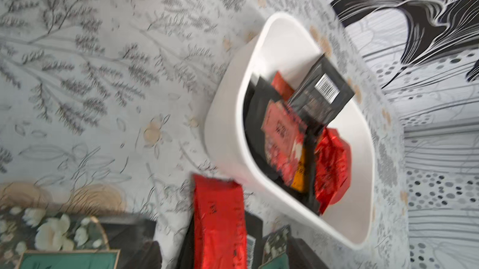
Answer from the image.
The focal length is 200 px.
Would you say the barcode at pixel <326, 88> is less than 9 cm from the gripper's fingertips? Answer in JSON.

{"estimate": false}

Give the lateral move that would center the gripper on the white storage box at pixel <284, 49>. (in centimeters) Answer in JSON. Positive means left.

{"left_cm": -7.3}

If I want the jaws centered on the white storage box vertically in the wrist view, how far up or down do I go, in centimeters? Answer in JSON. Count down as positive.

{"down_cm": -6.3}

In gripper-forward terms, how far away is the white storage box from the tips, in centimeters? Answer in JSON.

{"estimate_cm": 18.3}

